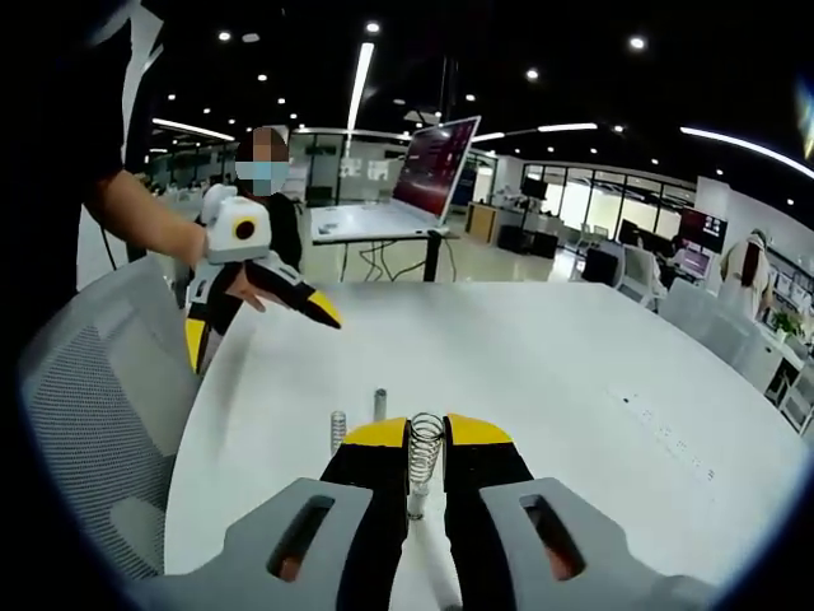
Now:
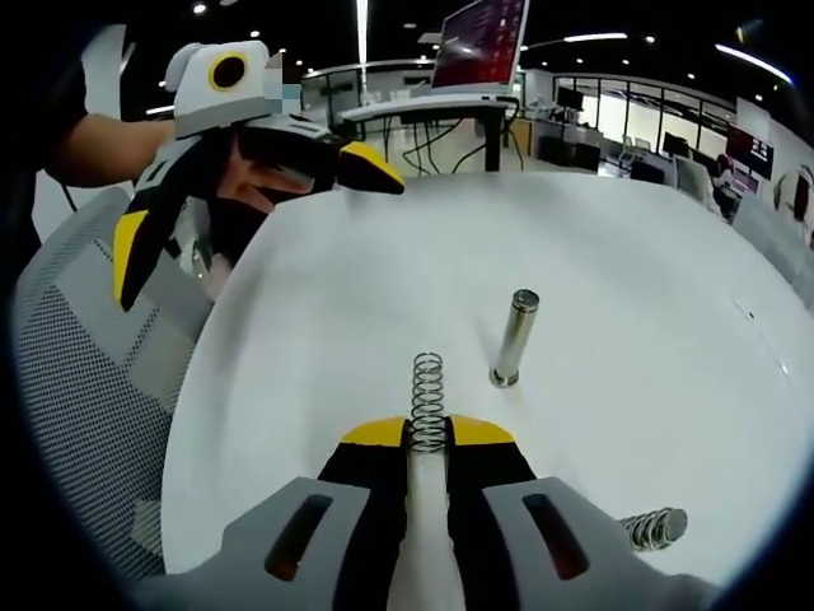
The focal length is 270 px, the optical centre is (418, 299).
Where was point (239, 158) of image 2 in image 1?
[245, 277]
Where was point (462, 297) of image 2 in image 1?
[371, 390]
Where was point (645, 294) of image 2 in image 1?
[508, 395]
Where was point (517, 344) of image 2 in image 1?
[385, 420]
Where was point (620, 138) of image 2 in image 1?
[579, 225]
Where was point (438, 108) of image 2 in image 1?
[384, 239]
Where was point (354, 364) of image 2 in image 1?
[304, 420]
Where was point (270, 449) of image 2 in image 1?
[255, 457]
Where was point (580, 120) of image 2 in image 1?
[543, 208]
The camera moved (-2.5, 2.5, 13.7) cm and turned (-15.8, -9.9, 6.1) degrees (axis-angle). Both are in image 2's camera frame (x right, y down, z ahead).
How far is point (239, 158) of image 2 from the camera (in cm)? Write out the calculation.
In image 1: (245, 277)
Lens distortion: too large to triangulate
Estimated depth ≈ 15.9 cm
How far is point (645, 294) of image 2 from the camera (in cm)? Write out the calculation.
In image 1: (508, 395)
Lens distortion: too large to triangulate
Estimated depth ≈ 18.3 cm
